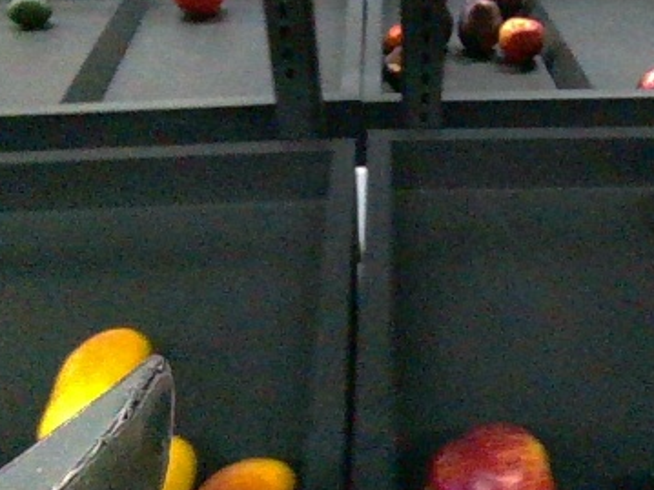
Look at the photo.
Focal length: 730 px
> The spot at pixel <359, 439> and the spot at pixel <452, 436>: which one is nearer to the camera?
spot at pixel <359, 439>
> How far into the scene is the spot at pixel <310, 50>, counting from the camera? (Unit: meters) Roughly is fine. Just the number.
0.83
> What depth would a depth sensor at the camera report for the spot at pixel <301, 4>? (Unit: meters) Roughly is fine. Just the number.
0.79
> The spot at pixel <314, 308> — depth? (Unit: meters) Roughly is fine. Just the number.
0.73
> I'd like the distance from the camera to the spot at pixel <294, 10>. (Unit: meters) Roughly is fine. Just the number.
0.80
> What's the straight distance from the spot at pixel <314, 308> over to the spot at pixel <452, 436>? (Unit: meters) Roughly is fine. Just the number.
0.21
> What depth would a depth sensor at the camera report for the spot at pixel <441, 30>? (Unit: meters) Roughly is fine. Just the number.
0.80
